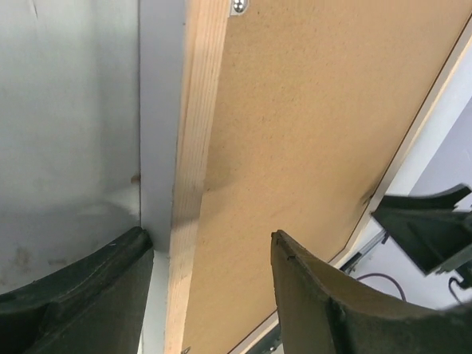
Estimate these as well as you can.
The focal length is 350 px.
- Side of the brown backing board located at (332,65) with respect to the end effector: left or right?
= right
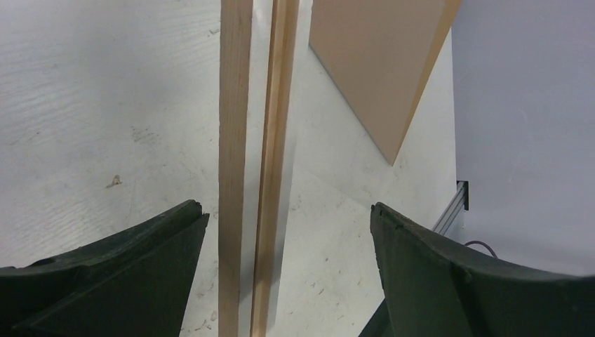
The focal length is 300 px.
- Side of the brown backing board located at (377,38) with respect to the end effector: left or right?
= right
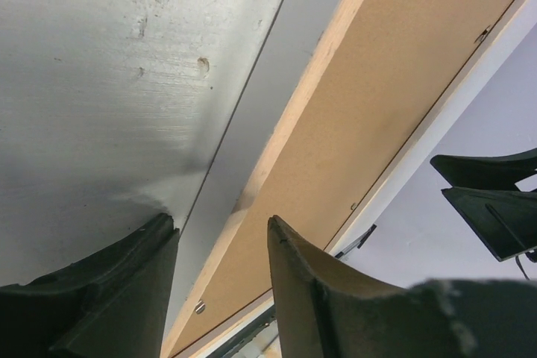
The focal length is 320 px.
- Side of the brown backing board located at (406,48) with respect to the end effector: left or right?
= right
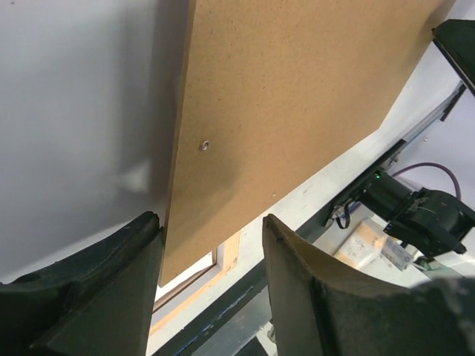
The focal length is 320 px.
- Side of the brown backing board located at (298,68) with respect to the end effector: left or right?
= right
